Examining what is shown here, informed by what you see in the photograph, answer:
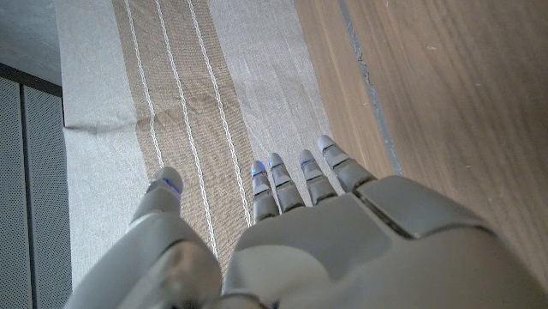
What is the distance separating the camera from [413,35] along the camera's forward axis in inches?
6.00

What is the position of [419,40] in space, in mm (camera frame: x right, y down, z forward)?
(116, -84, 147)

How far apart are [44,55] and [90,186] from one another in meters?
1.054

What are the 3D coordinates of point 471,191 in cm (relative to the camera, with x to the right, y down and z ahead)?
(14.4, 2.1, 13.6)

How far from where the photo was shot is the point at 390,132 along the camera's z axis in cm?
22.3

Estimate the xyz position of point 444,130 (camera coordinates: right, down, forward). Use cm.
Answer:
(13.4, -2.0, 14.6)

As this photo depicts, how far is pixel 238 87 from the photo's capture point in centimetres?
55.5

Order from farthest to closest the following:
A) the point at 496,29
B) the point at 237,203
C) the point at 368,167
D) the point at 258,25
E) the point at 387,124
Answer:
the point at 258,25 → the point at 237,203 → the point at 368,167 → the point at 387,124 → the point at 496,29

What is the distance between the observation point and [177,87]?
0.586 metres

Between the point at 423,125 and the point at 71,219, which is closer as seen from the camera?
the point at 423,125

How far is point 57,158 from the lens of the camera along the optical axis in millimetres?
1169

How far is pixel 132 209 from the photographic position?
55.7 cm

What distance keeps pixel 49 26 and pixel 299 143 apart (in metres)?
1.354

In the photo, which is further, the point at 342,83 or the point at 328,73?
the point at 328,73

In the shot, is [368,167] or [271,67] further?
[271,67]

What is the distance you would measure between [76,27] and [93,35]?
0.282 ft

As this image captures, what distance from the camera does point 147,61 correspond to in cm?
61.4

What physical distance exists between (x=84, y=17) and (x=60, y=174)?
93.2 cm

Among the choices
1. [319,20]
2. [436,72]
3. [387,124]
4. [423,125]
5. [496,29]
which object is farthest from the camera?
[319,20]

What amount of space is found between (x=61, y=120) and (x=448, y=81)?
73.94 inches

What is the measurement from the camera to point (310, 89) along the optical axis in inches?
20.64

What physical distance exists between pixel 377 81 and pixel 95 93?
825 mm

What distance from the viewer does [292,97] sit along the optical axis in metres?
0.528
